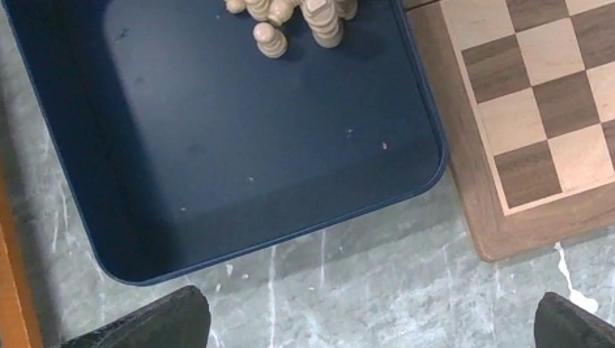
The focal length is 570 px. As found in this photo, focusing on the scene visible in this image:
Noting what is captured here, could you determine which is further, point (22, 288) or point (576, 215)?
point (22, 288)

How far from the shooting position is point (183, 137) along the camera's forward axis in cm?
34.8

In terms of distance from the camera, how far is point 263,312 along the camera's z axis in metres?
0.34

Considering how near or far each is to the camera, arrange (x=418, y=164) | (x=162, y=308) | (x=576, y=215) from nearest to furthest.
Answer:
(x=162, y=308) → (x=576, y=215) → (x=418, y=164)

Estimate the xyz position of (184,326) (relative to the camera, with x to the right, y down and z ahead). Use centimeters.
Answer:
(-2.8, 3.6, 13.5)

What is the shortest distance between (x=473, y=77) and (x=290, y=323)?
0.581ft

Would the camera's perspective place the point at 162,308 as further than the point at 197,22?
No

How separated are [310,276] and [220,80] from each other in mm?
126

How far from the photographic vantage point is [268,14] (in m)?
0.33

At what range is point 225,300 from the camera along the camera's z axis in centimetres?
34.2

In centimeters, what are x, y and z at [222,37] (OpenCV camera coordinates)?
(-4.7, -7.8, 34.5)

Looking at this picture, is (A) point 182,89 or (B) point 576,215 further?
(A) point 182,89

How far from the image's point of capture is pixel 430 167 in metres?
0.32

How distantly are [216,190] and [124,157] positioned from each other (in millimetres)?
57

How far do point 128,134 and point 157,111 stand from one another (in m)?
0.02

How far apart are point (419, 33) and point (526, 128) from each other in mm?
77

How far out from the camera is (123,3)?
355 millimetres

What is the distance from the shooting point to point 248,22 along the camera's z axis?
343mm

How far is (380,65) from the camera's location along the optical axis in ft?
1.08

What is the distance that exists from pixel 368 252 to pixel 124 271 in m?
0.13

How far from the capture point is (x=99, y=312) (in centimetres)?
35.3

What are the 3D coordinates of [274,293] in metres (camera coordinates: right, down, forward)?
(-0.019, 0.072, 0.338)

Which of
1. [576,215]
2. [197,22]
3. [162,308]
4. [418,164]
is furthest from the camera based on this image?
[197,22]
